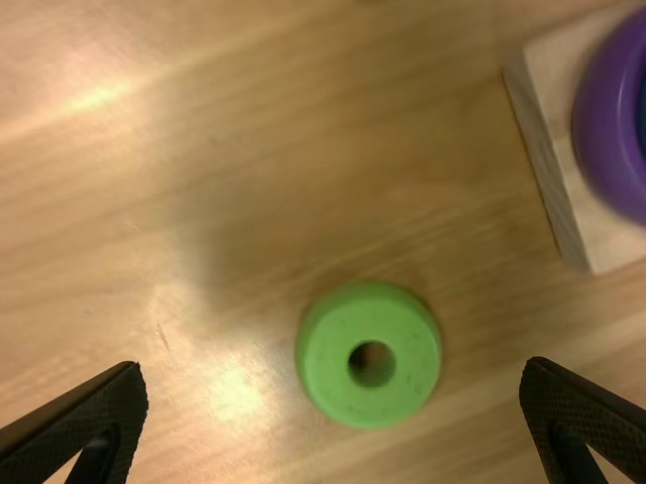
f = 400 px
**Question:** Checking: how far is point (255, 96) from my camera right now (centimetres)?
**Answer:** Approximately 14.1 centimetres

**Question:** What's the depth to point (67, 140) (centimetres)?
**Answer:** Approximately 13.9 centimetres

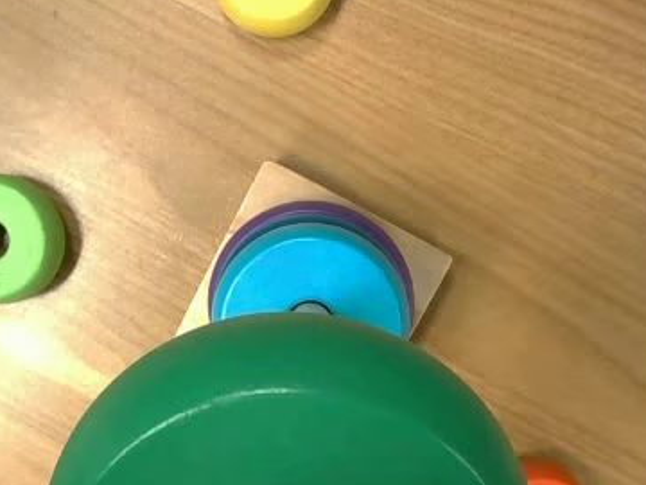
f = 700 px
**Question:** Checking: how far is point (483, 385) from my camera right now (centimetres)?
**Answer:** Approximately 30.0 centimetres

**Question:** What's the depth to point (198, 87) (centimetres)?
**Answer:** Approximately 29.2 centimetres

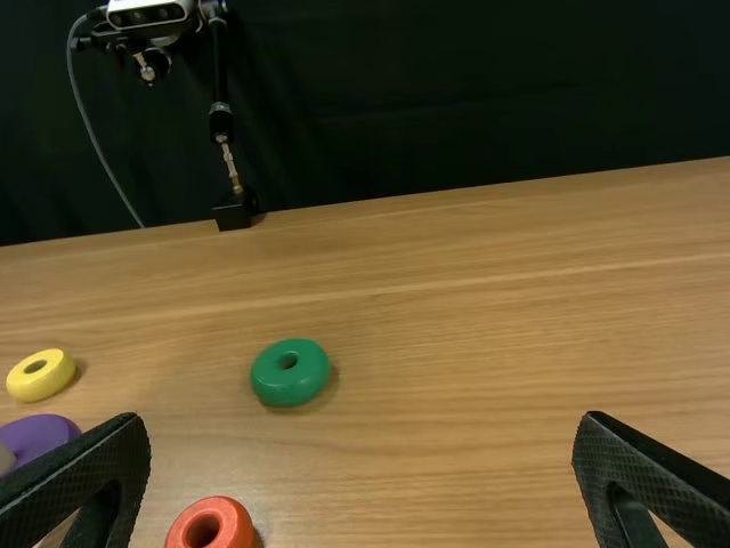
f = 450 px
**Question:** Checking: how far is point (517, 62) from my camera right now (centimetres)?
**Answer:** Approximately 60.7 centimetres

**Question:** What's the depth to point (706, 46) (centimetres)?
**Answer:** Approximately 58.1 centimetres

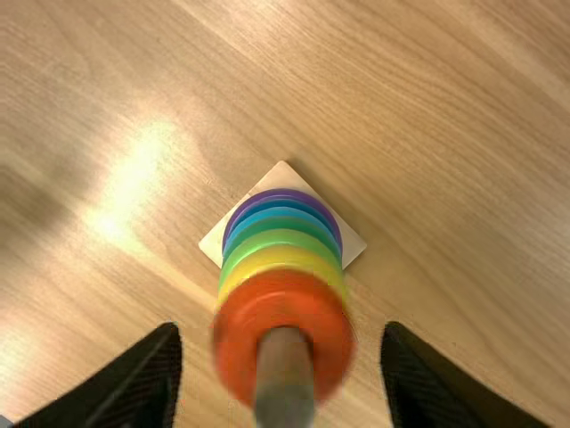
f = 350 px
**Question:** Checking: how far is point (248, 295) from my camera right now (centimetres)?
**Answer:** Approximately 11.8 centimetres

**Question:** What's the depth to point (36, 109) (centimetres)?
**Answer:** Approximately 24.8 centimetres

